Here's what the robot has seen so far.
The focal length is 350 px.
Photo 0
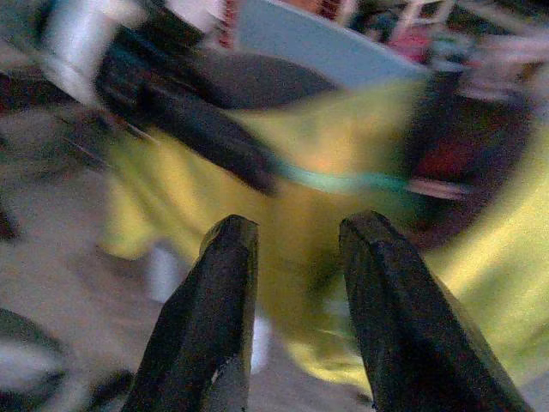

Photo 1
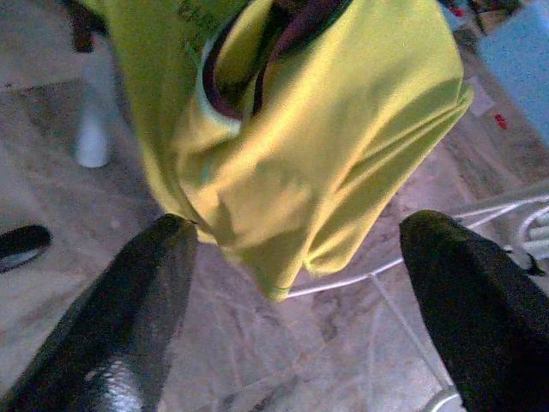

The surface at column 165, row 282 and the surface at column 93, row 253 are 0.739 meters apart.
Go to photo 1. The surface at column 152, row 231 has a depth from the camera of 0.084 meters.
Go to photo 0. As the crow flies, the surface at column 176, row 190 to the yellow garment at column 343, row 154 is 0.093 meters.
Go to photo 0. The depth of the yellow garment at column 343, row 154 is 0.153 meters.
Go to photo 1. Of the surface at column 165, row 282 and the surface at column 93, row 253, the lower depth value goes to the surface at column 165, row 282.
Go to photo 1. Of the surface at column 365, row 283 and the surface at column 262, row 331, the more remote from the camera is the surface at column 365, row 283.
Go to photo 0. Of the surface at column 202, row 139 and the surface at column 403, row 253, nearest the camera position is the surface at column 403, row 253.
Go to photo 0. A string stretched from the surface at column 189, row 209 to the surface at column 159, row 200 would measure 0.018 meters.
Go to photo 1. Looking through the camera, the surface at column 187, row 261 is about 0.091 meters away.
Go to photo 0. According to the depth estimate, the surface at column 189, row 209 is 0.197 meters from the camera.
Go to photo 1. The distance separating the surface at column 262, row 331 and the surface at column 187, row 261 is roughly 0.770 meters.
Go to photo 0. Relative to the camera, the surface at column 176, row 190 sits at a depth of 0.190 meters.
